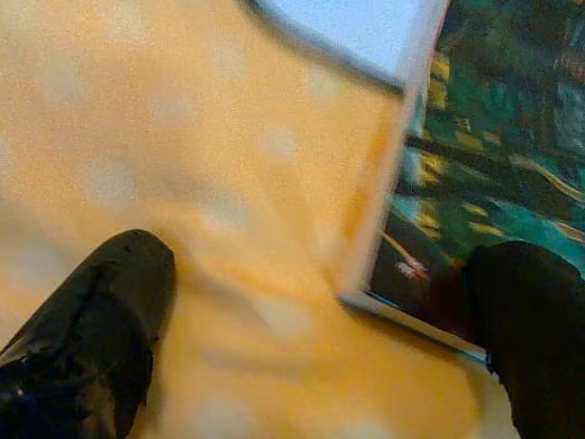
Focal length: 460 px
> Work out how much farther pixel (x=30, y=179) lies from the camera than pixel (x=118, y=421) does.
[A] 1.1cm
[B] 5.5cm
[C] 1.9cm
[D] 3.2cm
D
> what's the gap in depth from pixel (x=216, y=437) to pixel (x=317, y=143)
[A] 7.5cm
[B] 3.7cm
B
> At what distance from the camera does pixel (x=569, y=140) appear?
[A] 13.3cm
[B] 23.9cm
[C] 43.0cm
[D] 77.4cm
A
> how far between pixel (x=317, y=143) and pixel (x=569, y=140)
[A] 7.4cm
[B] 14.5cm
A
